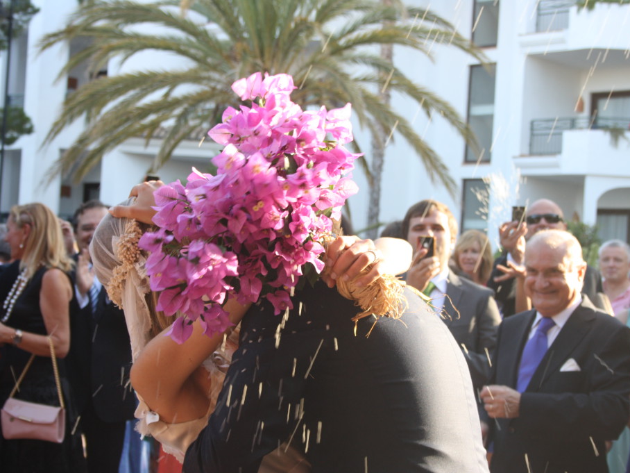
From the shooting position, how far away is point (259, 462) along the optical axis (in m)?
2.22

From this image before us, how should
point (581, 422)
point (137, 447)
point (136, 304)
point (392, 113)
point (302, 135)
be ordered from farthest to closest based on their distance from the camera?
point (392, 113) > point (137, 447) > point (581, 422) > point (136, 304) > point (302, 135)

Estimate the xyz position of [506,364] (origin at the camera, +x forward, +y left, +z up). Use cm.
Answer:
(456, -116, -77)

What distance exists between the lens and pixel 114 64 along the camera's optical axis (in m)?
23.6

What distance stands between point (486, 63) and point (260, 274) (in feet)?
33.6

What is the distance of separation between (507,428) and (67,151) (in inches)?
372

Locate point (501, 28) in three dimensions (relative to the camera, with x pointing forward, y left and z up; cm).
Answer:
(2146, -529, 587)

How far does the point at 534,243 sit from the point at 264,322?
8.81 feet

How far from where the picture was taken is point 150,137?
11872 mm

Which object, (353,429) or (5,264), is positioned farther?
(5,264)

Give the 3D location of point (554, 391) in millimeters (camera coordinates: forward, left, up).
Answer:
(4194, -1328, -857)

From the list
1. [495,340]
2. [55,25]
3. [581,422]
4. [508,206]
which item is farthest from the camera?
[55,25]

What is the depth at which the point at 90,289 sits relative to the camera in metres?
6.14

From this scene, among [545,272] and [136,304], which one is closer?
[136,304]

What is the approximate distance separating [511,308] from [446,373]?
3.83m

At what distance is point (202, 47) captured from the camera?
11.8m

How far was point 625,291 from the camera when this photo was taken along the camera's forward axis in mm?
7016

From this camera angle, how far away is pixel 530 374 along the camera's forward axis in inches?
174

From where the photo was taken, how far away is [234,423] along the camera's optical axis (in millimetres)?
2184

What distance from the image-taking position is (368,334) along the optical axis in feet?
7.20

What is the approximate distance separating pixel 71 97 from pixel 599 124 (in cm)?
1499

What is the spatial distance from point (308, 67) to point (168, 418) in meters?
8.93

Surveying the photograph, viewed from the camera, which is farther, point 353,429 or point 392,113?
point 392,113
